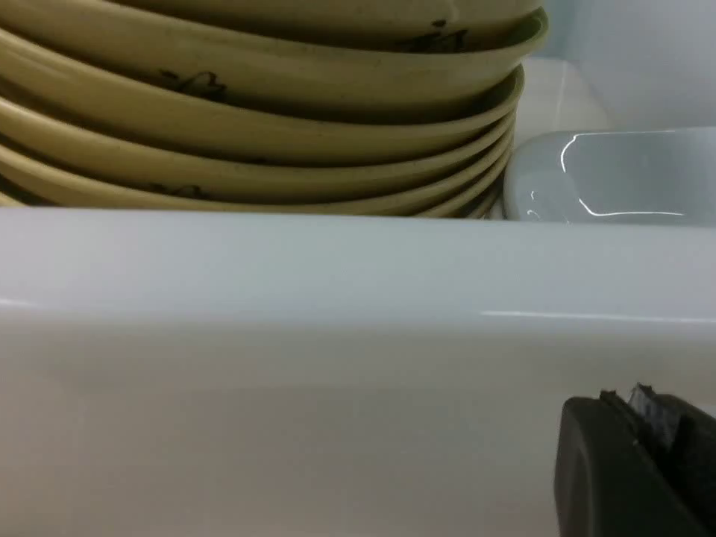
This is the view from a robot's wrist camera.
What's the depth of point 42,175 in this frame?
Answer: 17.9 cm
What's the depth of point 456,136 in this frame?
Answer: 19.6 cm
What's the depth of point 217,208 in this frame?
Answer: 17.8 cm
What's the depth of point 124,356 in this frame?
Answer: 10.8 cm
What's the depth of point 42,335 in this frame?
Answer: 10.5 cm
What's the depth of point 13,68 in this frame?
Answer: 16.7 cm
